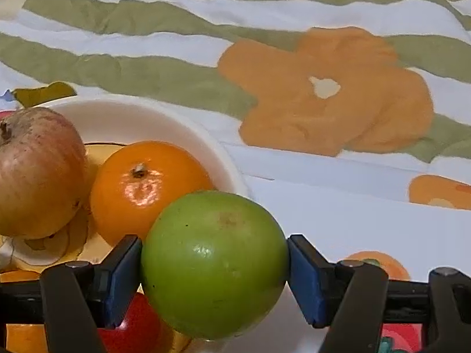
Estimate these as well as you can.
### Not the length, the width: how wide is the green fruit at <215, 254>, in centimetres? Digits only.
4.3

### Which has the larger distance to the camera, the green fruit at <215, 254> or the small red tomato at <134, 338>?
small red tomato

